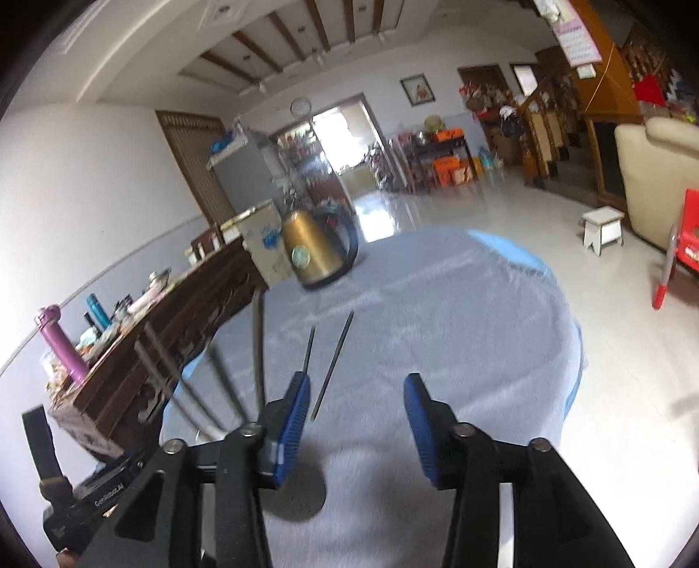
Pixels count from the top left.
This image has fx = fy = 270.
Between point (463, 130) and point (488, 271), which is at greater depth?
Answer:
Point (463, 130).
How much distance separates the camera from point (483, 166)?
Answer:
3.75m.
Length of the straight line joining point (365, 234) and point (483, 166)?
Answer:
2.69m.
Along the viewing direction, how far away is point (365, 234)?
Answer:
3.09m.
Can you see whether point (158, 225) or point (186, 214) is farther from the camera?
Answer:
Point (186, 214).
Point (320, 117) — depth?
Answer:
3.80m.
